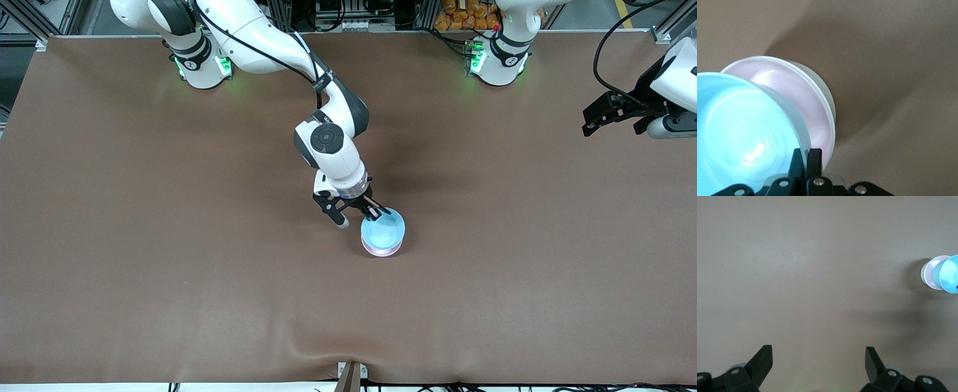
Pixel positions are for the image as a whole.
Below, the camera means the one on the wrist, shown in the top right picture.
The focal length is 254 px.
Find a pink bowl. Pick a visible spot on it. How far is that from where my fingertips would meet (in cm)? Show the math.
Where the fingertips would meet: pixel (808, 162), depth ~ 16.4 cm
Pink bowl: pixel (803, 98), depth ~ 22.8 cm
Ahead = object depth - fingertip depth = 22.8 - 16.4 = 6.4 cm
Right of the fingertips ~ -0.8 cm
Down from the fingertips ~ -3.4 cm
Total distance = sqrt(ahead**2 + right**2 + down**2) = sqrt(6.4**2 + (-0.8)**2 + (-3.4)**2) = 7.3 cm
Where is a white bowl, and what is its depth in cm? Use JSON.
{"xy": [821, 87], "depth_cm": 22.7}
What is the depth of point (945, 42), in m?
0.193
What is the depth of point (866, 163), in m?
0.234
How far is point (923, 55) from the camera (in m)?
0.200
